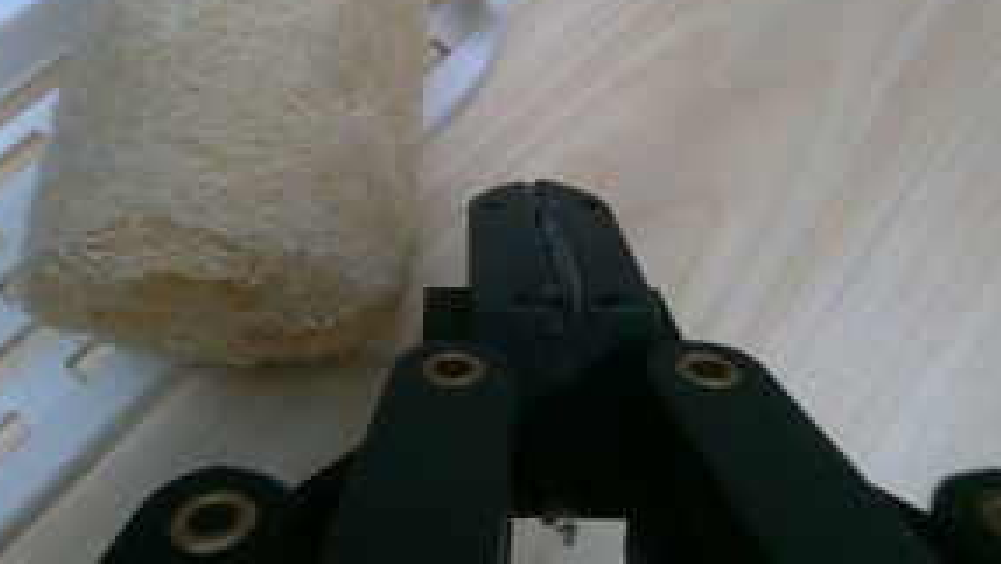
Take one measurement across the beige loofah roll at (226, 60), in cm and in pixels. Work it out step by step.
Real size: about 4.3 cm
Opposite edges: (80, 39), (419, 88)
Size in pixels = sqrt((419 - 80)^2 + (88 - 39)^2) = 343 px
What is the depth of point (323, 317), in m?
0.101
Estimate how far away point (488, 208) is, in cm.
10.1
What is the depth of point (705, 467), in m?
0.059
